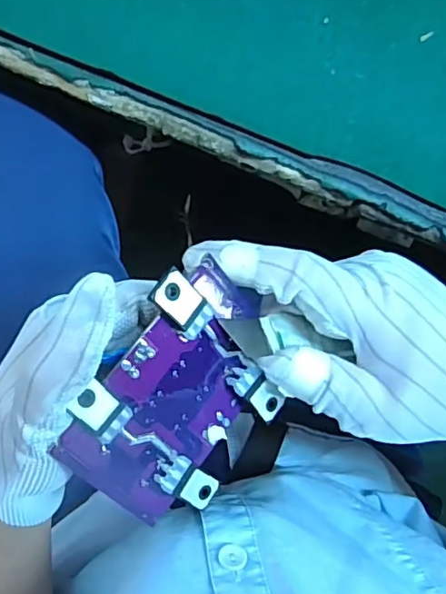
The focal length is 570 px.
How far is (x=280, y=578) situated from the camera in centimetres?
23.6

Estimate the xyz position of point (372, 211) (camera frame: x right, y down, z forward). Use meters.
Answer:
(0.091, -0.051, 0.377)

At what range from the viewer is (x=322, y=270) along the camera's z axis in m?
0.23

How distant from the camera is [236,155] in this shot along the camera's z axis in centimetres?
36.5

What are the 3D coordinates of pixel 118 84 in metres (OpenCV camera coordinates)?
(-0.061, -0.120, 0.345)

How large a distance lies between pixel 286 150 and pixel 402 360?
172 mm

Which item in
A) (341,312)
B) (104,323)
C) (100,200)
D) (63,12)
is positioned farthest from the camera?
(100,200)

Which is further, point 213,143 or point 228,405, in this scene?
point 213,143

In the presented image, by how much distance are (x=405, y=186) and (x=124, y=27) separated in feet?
0.61

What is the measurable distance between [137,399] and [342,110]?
232 millimetres

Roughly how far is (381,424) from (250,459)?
0.17 meters

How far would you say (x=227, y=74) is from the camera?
0.35m

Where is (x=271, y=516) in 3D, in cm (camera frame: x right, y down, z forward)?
(2.3, 10.6, 27.0)

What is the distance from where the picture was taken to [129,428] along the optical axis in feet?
0.72

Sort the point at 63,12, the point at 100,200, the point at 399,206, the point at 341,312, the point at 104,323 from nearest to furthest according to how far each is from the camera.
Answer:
the point at 104,323, the point at 341,312, the point at 63,12, the point at 399,206, the point at 100,200

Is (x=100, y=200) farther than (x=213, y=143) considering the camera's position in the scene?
Yes

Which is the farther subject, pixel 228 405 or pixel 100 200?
pixel 100 200

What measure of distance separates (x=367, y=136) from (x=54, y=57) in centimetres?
18.7

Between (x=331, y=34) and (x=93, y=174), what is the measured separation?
17.5cm

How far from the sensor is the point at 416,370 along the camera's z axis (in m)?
0.23

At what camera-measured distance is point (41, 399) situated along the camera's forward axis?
0.612 feet

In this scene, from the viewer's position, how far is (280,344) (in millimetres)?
248

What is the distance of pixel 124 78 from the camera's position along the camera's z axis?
1.127ft
